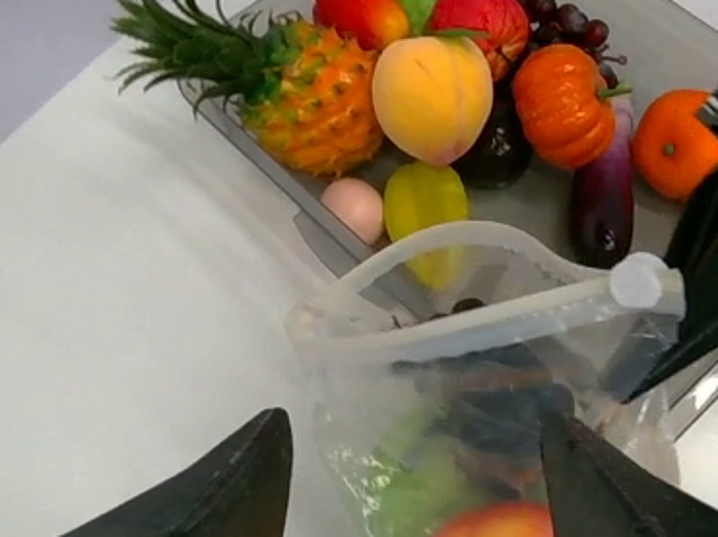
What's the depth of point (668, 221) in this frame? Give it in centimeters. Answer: 55.0
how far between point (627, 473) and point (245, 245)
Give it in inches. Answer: 19.6
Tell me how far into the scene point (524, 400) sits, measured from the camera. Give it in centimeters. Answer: 23.7
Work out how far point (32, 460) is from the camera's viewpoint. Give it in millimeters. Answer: 516
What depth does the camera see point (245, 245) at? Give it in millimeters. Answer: 585
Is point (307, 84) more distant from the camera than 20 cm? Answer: Yes
